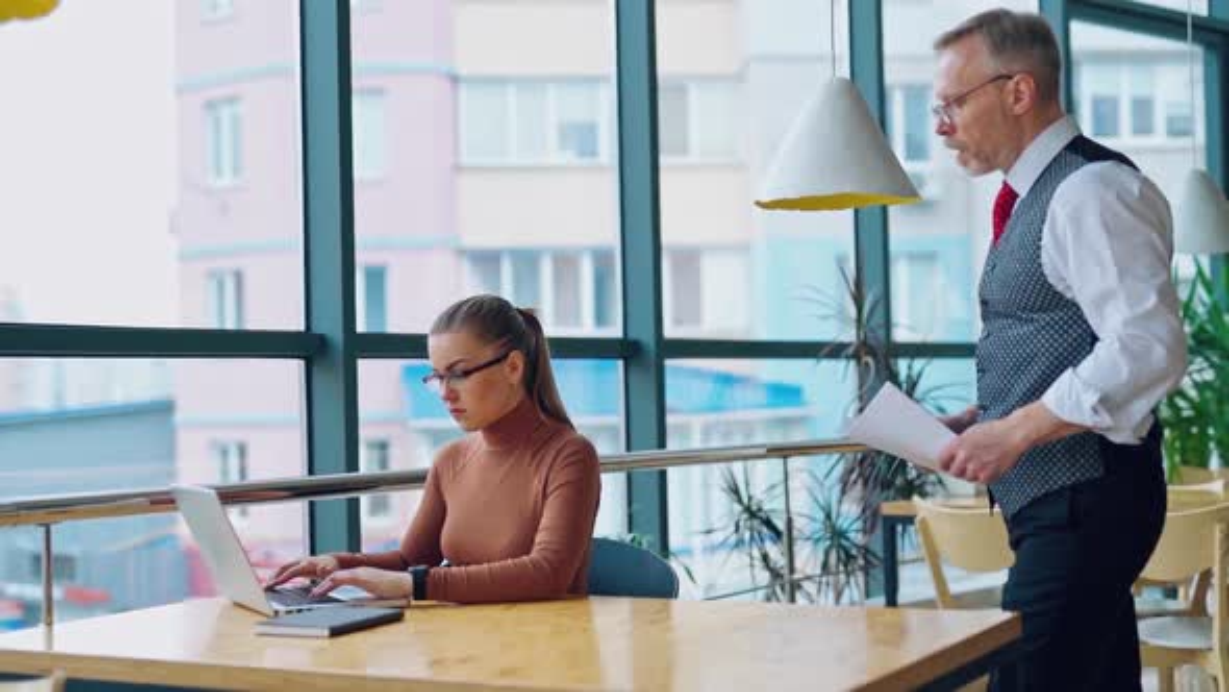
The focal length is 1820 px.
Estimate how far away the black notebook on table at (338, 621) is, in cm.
245.5
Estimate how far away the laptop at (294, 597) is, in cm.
265.8
